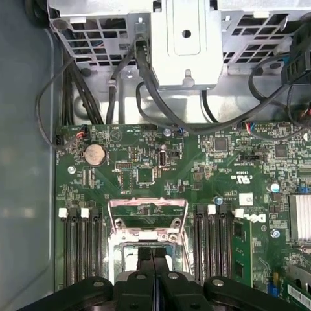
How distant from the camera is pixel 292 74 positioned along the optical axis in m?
0.204

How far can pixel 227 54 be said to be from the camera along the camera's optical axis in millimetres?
250

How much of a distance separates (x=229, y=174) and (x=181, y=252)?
0.087m

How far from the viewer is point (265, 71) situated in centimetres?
27.9

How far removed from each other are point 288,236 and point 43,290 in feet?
0.757

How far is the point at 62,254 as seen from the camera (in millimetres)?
239

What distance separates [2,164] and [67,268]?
0.430ft

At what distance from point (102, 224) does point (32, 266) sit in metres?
0.071

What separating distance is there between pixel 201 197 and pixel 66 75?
0.612 feet

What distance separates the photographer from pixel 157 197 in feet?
0.816

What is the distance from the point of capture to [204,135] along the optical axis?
10.07 inches

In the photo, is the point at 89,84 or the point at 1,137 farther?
the point at 89,84

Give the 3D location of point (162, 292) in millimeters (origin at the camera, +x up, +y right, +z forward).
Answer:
(-58, 3, 109)

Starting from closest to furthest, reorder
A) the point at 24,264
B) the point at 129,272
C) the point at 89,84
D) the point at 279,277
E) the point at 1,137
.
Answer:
the point at 129,272 < the point at 1,137 < the point at 24,264 < the point at 279,277 < the point at 89,84

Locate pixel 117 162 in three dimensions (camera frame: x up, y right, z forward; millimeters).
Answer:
(-7, -37, 250)

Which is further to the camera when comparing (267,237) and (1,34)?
(267,237)

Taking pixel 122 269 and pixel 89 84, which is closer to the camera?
pixel 122 269

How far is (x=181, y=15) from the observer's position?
179 millimetres

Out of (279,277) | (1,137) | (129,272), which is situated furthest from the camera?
(279,277)

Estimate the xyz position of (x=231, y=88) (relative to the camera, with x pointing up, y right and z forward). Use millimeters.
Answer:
(69, 79, 275)

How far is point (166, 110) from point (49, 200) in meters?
0.137

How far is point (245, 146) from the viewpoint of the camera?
256mm

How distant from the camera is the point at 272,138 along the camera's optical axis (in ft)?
0.841
